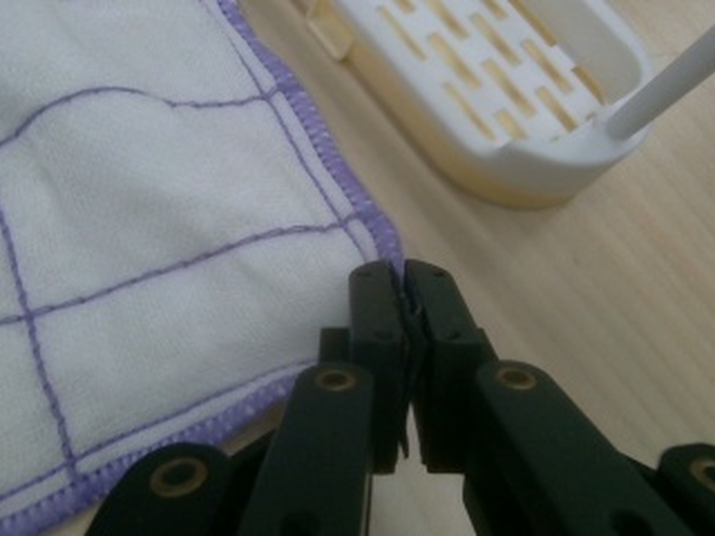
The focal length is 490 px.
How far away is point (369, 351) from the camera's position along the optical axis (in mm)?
76

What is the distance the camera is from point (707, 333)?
145 millimetres

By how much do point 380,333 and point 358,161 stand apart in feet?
0.247

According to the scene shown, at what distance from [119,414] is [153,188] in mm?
56

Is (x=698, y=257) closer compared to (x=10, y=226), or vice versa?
(x=10, y=226)

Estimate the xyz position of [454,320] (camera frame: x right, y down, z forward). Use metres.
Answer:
(0.016, 0.009, 0.080)

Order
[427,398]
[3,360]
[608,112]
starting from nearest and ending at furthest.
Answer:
1. [427,398]
2. [3,360]
3. [608,112]

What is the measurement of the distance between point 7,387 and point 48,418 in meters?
0.011

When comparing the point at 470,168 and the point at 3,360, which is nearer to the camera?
the point at 3,360

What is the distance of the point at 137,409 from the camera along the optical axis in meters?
0.109

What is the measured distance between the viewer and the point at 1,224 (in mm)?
116

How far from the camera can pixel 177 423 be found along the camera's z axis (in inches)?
4.32

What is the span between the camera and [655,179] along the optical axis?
16.1cm

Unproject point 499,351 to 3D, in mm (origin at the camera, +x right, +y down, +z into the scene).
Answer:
(38, 22, 131)

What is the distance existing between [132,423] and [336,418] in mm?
69

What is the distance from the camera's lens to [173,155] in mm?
129

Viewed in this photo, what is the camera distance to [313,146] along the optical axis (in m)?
0.138

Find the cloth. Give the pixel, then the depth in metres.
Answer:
[101, 224], 0.120 metres
